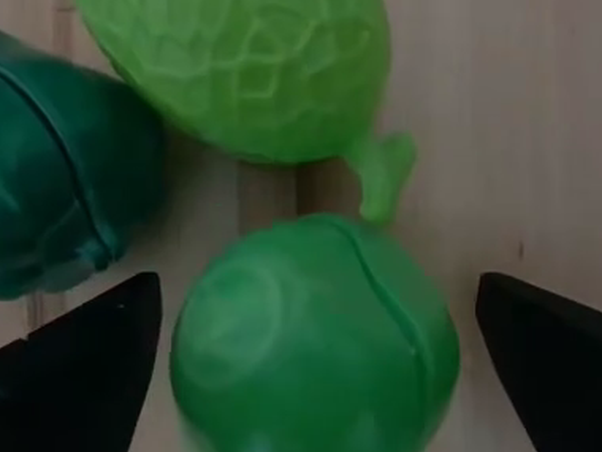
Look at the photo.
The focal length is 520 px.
Distance between end-effector fingertips and the round green fruit at (311, 349)?
A: 1.5 centimeters
B: 3.5 centimeters
C: 2.3 centimeters
D: 1.0 centimeters
=> B
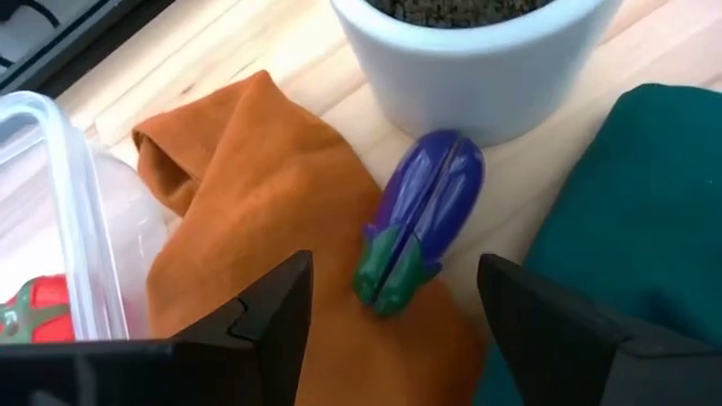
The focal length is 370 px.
Distance between end-effector fingertips and the orange cloth at (282, 192)?
A: 2.8 centimeters
B: 5.2 centimeters
=> B
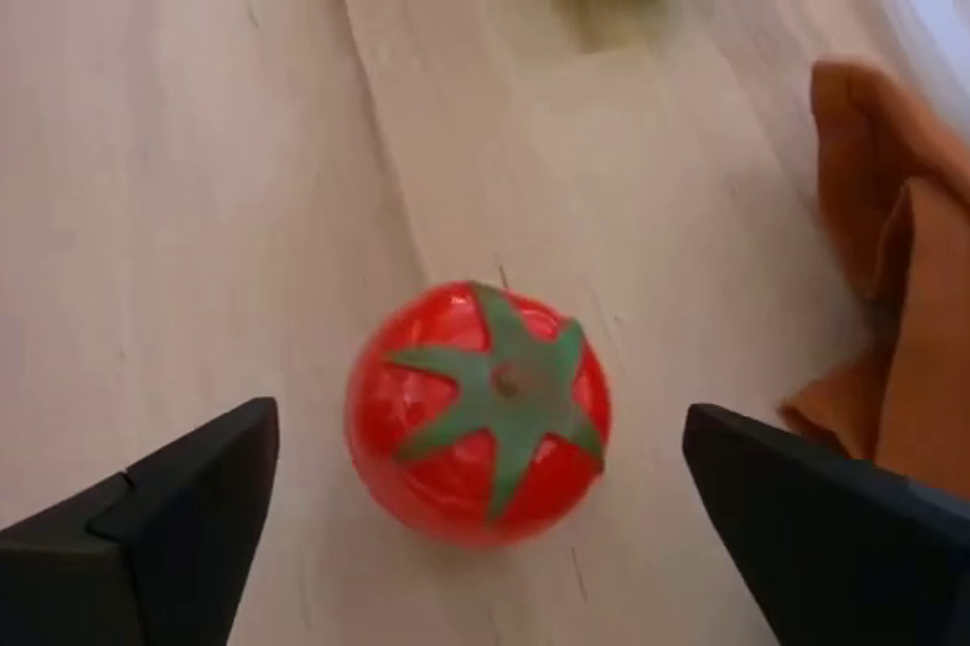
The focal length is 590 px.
Distance between end-effector fingertips and the red tomato at (478, 413)?
=> 0.7 centimeters
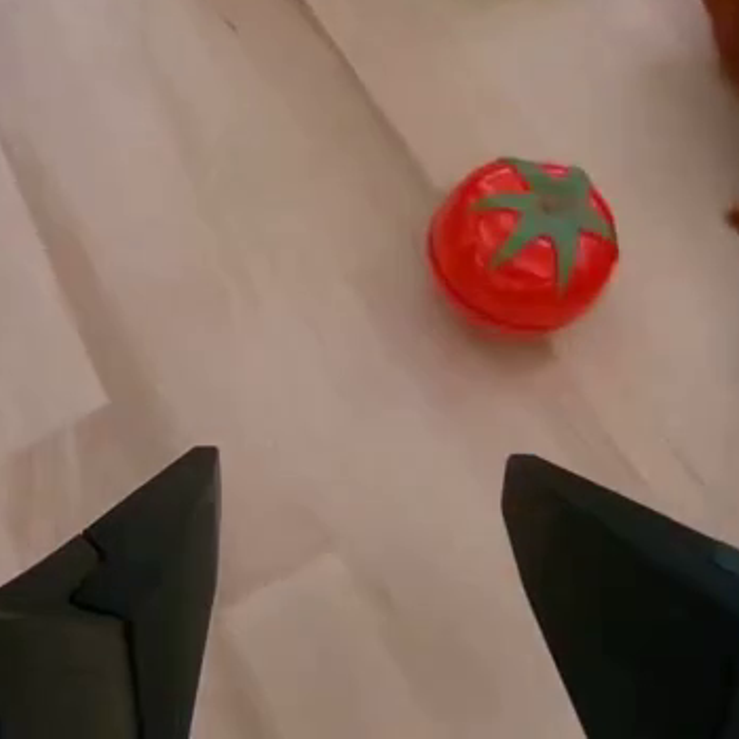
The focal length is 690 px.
Distance between end-effector fingertips and the tomato at (522, 241)?
A: 5.9 centimeters
B: 10.8 centimeters
C: 35.2 centimeters
D: 19.5 centimeters
=> B
